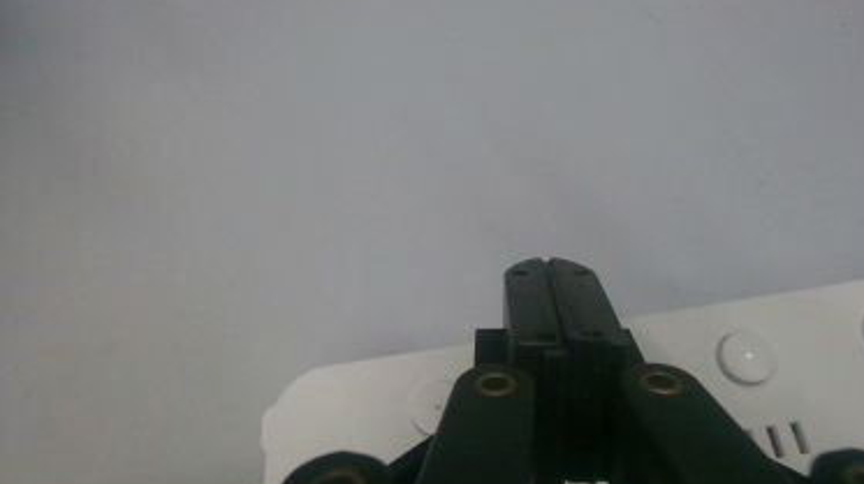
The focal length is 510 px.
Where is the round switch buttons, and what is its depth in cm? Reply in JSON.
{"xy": [749, 360], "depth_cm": 13.6}
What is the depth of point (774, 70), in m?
0.223
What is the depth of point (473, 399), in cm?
6.8
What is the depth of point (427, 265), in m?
0.187
